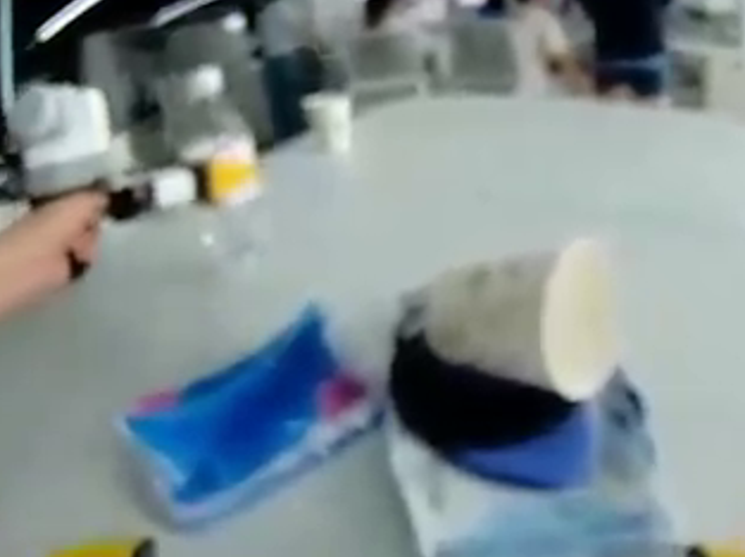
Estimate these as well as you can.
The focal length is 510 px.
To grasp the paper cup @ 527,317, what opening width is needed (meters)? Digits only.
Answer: 0.056
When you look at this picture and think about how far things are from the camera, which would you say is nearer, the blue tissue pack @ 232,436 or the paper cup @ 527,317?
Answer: paper cup
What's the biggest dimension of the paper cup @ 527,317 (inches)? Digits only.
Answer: 3.5
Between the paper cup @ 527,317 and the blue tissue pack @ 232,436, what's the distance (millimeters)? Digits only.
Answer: 162
